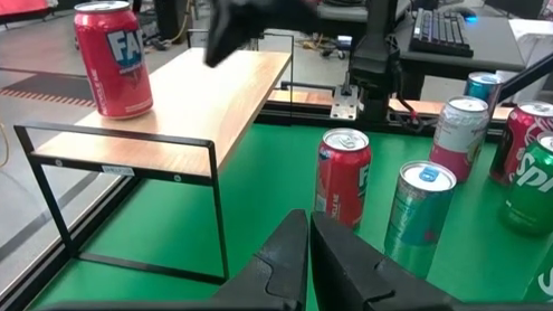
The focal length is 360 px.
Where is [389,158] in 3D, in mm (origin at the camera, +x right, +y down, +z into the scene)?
(198, 5, 636)

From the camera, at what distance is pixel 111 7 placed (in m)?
0.37

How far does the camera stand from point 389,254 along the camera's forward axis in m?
0.39

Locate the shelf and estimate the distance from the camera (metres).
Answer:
[194,99], 0.476 metres

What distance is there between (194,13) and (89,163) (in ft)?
15.51

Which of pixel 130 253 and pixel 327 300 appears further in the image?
pixel 130 253

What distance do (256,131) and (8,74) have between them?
3.96m

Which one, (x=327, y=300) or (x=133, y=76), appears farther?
(x=133, y=76)

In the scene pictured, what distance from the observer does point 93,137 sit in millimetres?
385

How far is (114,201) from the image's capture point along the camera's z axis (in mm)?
518

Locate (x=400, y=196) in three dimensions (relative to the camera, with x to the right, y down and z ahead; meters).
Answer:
(0.121, 0.040, 0.353)

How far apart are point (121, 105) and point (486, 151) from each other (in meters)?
0.61

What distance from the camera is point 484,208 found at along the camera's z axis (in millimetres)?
516

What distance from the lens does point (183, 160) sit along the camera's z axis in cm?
34.7

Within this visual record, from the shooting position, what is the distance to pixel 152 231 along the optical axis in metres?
0.48

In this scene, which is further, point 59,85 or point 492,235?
point 59,85

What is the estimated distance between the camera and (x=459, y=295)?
0.39 metres

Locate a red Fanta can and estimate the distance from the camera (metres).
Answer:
(113, 58), 0.381 metres

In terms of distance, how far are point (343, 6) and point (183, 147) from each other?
91.4 centimetres
